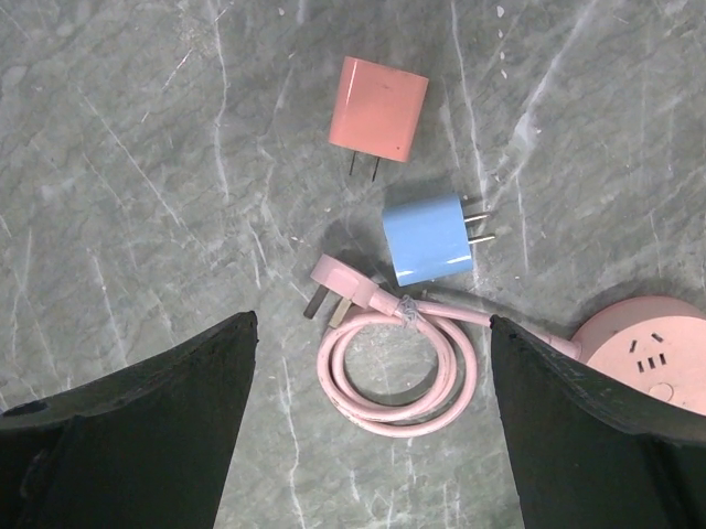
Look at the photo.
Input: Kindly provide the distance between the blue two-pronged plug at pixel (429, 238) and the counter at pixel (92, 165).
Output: 19.9 centimeters.
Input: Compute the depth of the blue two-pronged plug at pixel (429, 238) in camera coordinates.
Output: 24.7 centimeters.
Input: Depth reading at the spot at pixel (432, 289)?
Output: 28.6 centimeters.
